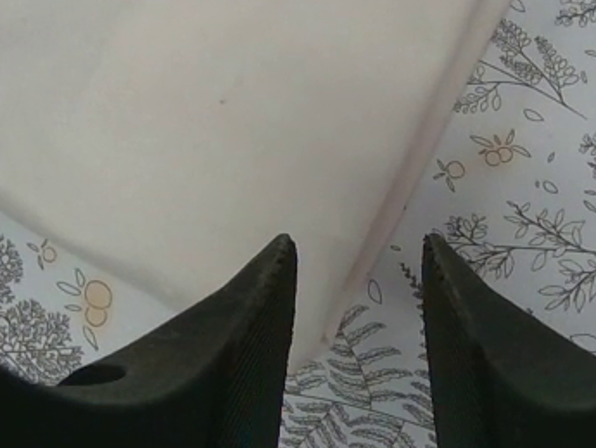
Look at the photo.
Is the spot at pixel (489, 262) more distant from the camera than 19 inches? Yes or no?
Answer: No.
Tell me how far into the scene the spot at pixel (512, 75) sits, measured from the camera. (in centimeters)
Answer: About 21.2 centimeters.
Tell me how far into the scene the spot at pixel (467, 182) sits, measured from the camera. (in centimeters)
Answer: About 21.8 centimeters.
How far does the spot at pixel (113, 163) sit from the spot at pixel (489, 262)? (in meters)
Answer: About 0.122 meters.
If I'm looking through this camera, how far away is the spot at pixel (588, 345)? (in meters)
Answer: About 0.210 meters.
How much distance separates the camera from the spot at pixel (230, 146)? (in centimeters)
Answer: About 20.1 centimeters.
